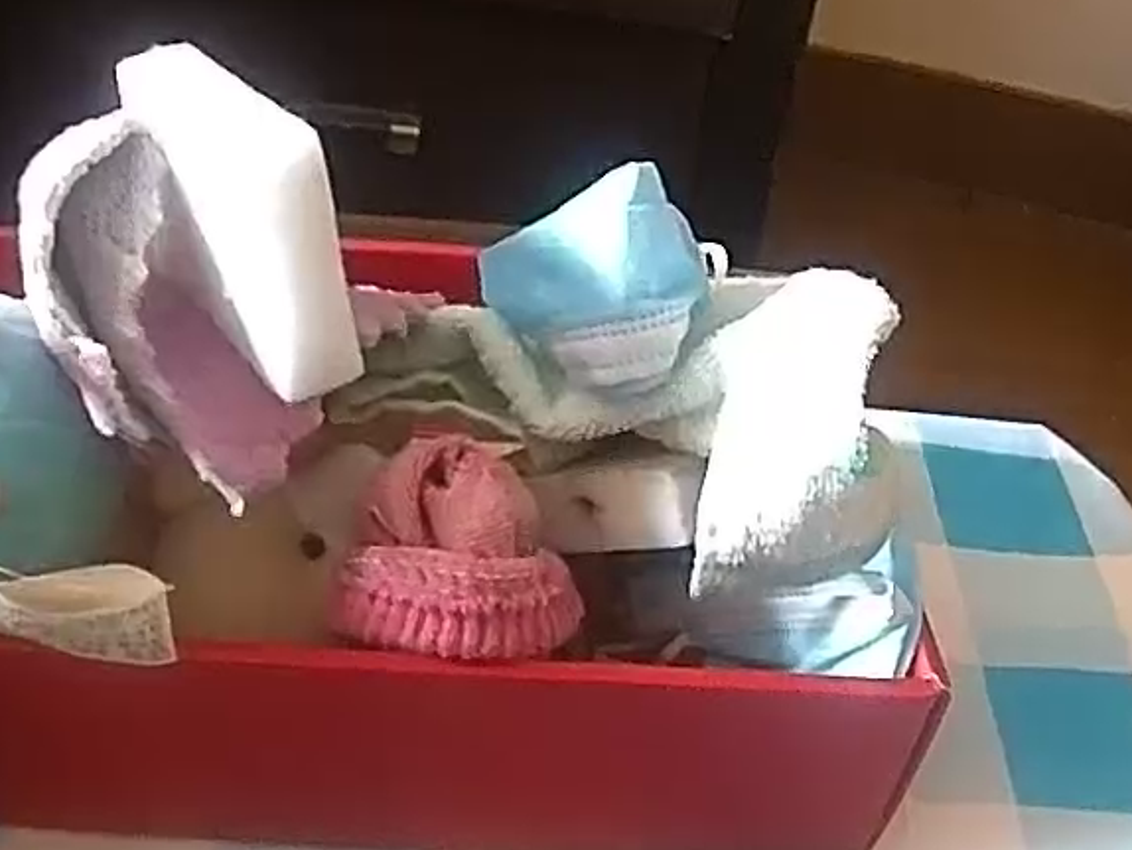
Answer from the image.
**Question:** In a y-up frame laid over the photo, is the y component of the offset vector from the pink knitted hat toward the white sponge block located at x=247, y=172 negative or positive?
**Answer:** positive

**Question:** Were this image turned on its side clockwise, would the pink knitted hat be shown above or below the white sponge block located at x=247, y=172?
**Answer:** below

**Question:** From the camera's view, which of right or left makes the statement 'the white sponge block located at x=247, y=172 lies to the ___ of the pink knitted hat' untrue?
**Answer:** right

